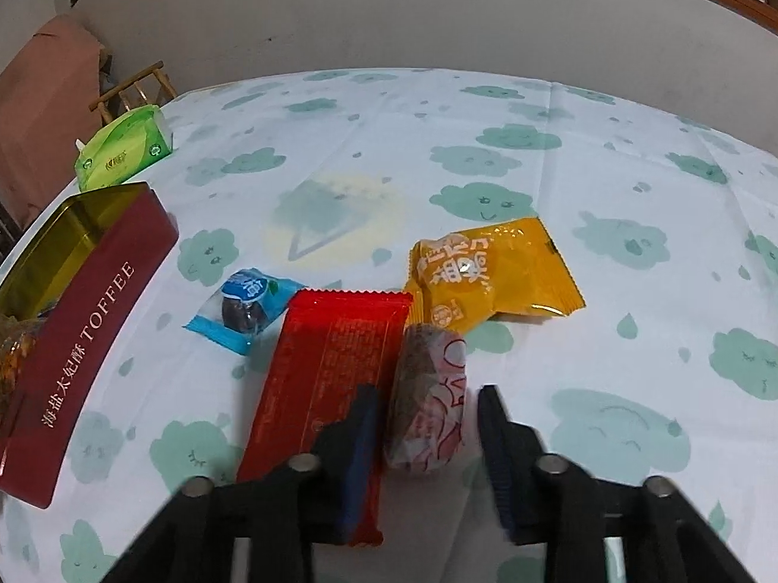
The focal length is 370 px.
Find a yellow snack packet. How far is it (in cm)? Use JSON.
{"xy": [468, 276], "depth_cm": 15.8}
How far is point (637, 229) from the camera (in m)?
0.206
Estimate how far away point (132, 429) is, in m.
0.136
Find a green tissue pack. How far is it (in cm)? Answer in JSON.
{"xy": [137, 139], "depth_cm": 29.5}
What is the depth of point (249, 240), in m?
0.217
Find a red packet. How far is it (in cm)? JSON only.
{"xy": [339, 340], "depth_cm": 15.1}
